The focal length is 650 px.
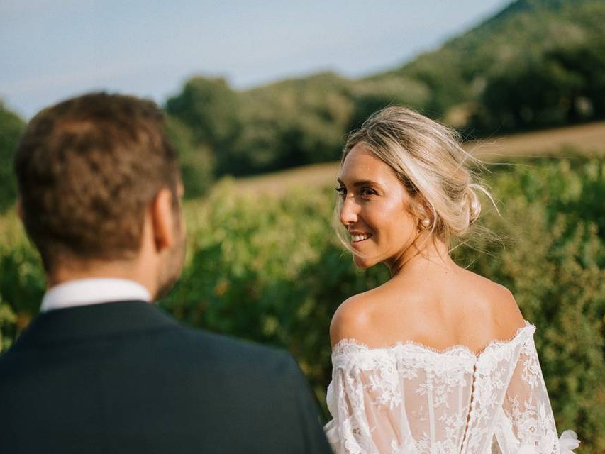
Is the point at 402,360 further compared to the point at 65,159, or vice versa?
the point at 402,360

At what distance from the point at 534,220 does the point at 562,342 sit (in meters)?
0.89

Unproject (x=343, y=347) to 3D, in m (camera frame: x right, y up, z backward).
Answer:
(0.13, -0.39, -2.11)

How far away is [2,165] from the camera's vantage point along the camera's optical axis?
96.8 ft

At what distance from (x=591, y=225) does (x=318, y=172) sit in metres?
31.1

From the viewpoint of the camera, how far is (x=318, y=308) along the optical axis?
564 centimetres

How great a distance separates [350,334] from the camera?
83.0 inches

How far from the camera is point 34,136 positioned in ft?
4.01

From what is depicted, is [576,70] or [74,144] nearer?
[74,144]

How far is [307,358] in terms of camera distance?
581cm

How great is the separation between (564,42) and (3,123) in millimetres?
27647

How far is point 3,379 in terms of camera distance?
1158 mm

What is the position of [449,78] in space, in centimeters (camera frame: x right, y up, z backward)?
(894, 905, -3951)

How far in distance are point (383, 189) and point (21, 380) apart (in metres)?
1.48

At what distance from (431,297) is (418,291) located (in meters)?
0.05

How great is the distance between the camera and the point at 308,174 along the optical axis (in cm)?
3547

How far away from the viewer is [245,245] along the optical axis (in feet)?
23.1

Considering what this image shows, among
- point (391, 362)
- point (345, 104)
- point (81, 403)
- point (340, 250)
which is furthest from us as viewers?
point (345, 104)

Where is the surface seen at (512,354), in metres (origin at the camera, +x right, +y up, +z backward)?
(0.75, -0.46, -2.33)

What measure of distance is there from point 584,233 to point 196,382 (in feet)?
15.3

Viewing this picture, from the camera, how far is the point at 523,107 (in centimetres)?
3209

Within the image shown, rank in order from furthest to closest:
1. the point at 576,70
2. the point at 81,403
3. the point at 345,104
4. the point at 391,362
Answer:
the point at 345,104
the point at 576,70
the point at 391,362
the point at 81,403

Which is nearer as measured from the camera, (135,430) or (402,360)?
(135,430)
